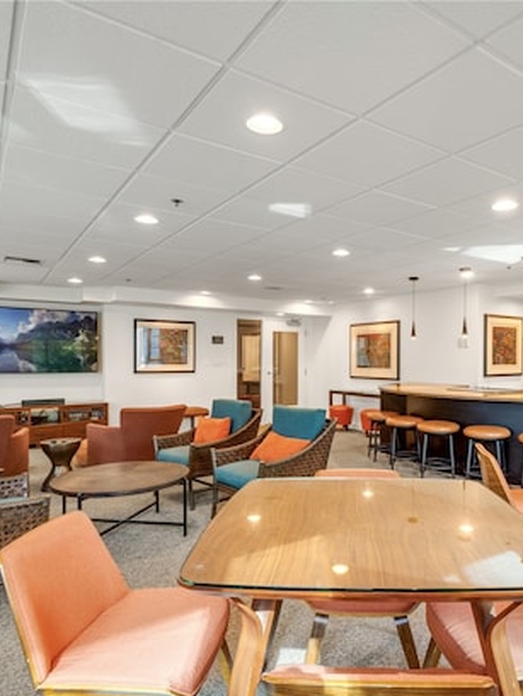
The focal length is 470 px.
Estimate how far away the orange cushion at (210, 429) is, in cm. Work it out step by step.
Edge pixels: (194, 430), (230, 430)
Real size ≈ 38.7 cm
Apparent size = 230 - 194 = 36 px
Distance from the camera = focal length · real size / apparent size = 470 · 38.7 / 36 = 505.2 cm
